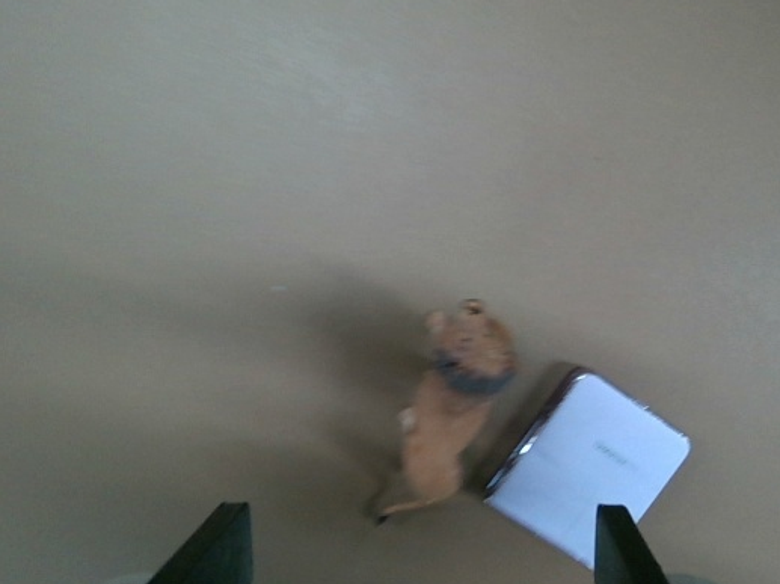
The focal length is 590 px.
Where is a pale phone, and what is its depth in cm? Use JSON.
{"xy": [590, 459], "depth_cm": 29.9}
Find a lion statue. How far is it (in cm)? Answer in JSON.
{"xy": [457, 403], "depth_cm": 24.2}
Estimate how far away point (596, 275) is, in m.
0.296
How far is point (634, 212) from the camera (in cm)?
29.3
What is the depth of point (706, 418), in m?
0.317
